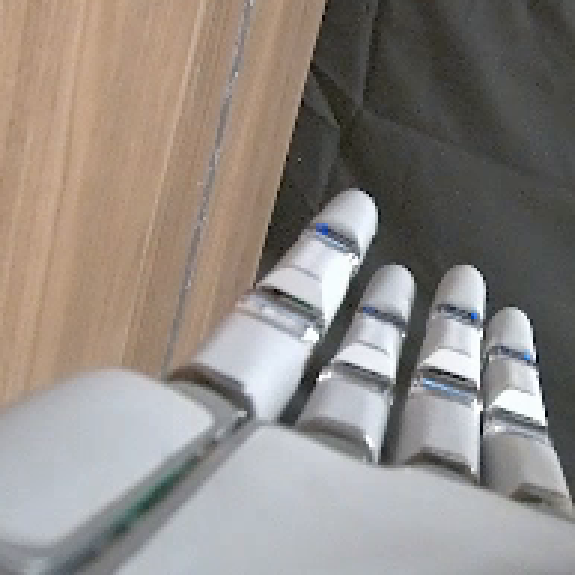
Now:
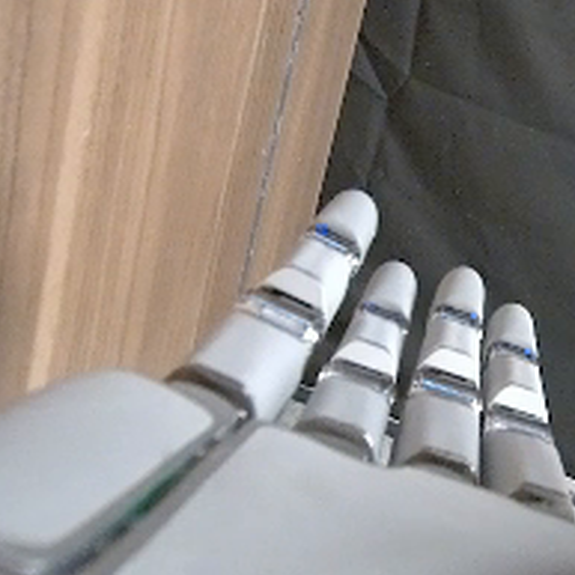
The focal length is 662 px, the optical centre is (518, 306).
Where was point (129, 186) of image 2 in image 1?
[30, 222]
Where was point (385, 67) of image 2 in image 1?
[338, 97]
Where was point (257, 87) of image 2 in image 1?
[188, 119]
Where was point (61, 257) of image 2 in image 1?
out of view
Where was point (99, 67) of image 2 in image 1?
out of view
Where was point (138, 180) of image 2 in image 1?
[42, 215]
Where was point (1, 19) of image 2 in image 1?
out of view
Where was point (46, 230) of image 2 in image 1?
out of view
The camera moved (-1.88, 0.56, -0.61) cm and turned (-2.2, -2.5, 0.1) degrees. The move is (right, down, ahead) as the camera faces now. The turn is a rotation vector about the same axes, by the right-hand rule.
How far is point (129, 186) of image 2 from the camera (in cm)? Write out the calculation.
Same point in image 1: (30, 222)
Lens distortion: small, but non-square pixels can throw off triangulation
Depth ~ 26.5 cm
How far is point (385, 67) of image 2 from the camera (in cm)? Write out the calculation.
Same point in image 1: (338, 97)
Lens distortion: small, but non-square pixels can throw off triangulation
Depth ~ 71.7 cm
